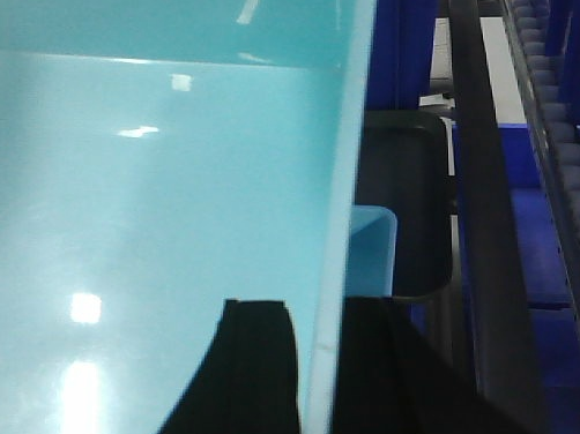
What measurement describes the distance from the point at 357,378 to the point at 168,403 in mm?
122

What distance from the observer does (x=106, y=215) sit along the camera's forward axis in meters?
0.212

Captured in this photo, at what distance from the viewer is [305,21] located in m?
0.231

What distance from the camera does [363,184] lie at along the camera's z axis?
58.2 centimetres

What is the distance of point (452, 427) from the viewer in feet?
0.242

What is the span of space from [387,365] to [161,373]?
4.95 inches

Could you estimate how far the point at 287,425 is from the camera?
8.2cm

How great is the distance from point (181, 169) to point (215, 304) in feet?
0.172

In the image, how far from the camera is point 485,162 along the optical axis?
52.3 centimetres

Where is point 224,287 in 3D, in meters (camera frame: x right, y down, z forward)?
(-0.023, 0.026, 0.208)

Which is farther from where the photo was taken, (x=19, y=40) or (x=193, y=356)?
(x=19, y=40)

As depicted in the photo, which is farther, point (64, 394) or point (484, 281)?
point (484, 281)

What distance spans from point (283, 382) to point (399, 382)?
1.7cm

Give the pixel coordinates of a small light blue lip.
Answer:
[374, 249]

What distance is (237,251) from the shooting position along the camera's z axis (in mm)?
212

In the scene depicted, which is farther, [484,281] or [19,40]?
[484,281]

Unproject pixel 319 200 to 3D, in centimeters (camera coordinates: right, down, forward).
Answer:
(1.1, -0.6, 21.9)

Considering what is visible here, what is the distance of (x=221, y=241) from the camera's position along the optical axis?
213 millimetres
